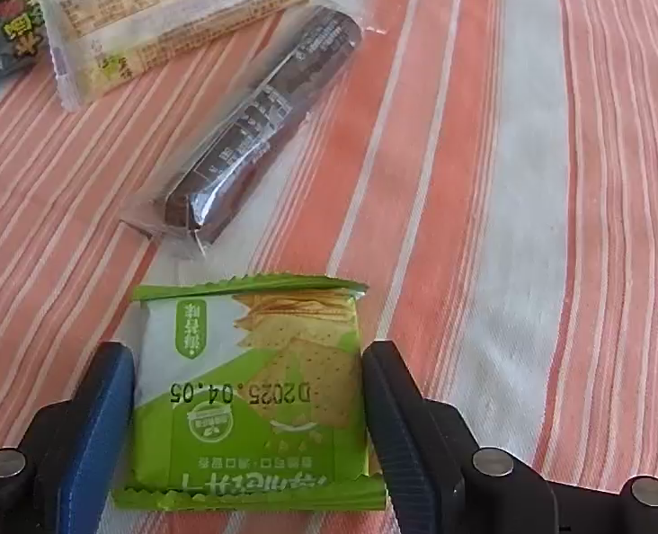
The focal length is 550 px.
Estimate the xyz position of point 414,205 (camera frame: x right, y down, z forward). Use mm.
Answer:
(24, -17, 152)

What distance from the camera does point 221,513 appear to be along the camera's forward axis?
0.11 m

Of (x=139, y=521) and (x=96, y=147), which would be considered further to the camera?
(x=96, y=147)

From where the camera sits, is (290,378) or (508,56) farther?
(508,56)

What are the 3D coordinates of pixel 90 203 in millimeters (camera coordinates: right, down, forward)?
(-67, -17, 146)

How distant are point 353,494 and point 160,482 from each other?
3.9 centimetres

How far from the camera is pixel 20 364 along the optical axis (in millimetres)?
123

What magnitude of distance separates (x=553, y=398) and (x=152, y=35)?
0.16 metres

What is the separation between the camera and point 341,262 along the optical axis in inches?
5.62

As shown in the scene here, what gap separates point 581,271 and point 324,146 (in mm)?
83

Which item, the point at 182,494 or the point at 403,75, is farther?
the point at 403,75

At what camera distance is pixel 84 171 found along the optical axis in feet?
0.50

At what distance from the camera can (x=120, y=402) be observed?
10.2 cm

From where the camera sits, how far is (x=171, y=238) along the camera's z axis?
0.467 feet

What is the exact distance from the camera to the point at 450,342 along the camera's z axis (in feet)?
0.44

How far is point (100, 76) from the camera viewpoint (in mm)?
162

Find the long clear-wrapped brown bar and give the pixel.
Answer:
(256,130)

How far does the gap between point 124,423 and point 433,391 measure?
7.0 centimetres
